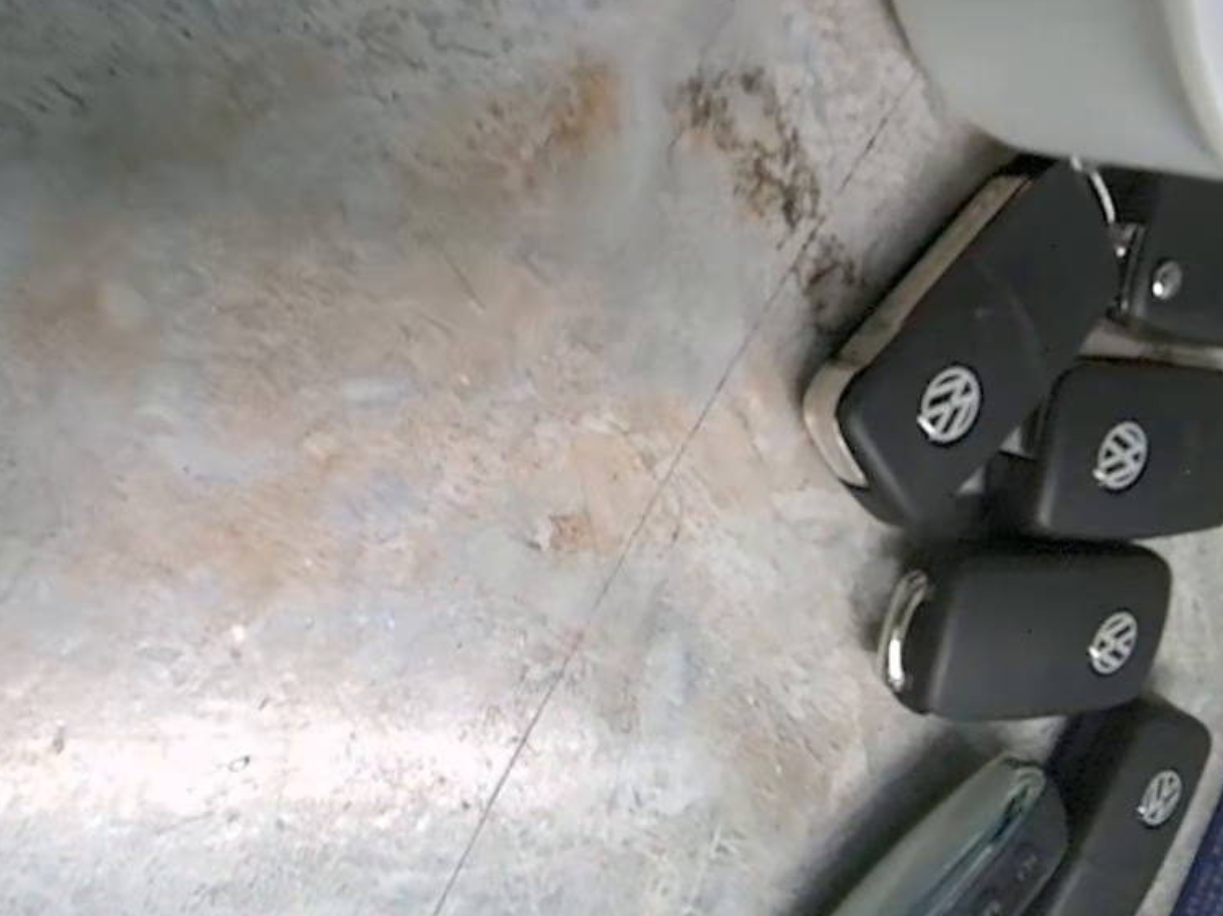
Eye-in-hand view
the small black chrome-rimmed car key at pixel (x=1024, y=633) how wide ~3.4 cm
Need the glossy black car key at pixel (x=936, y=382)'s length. ~6.6 cm
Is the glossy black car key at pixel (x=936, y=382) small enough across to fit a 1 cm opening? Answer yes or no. no
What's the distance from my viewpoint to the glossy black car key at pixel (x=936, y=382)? ~18.5 cm
